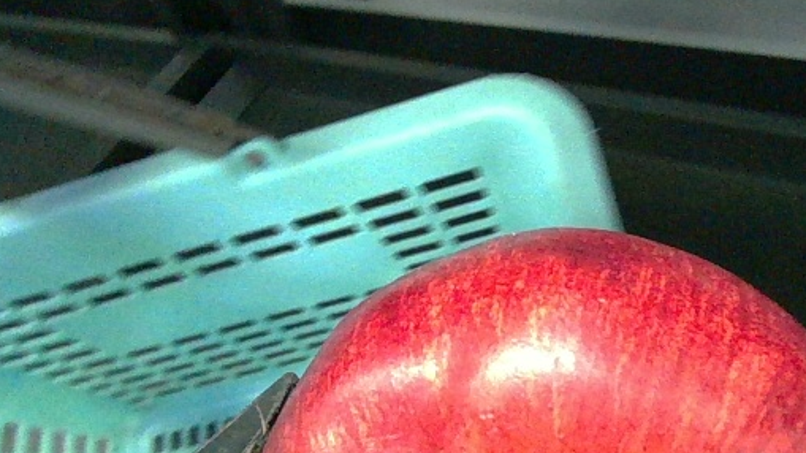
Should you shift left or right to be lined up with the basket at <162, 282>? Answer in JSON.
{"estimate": "left"}

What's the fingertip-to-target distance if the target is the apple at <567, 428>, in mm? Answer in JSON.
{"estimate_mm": 41}

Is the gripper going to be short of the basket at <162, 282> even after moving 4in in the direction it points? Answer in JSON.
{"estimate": true}

